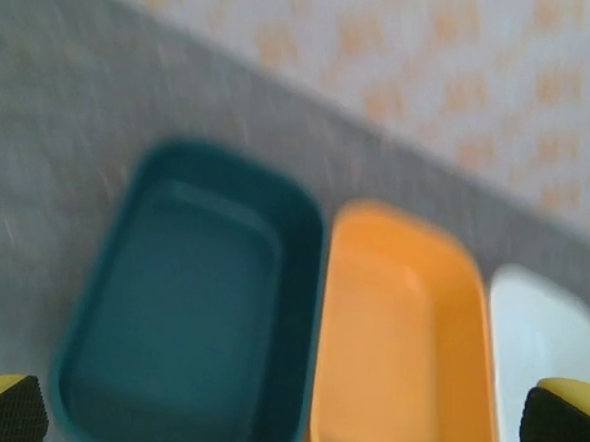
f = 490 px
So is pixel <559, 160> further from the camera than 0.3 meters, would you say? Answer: Yes.
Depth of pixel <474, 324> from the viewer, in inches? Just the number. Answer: 17.7
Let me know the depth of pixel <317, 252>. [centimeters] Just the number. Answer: 40.2
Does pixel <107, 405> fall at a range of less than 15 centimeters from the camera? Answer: No.
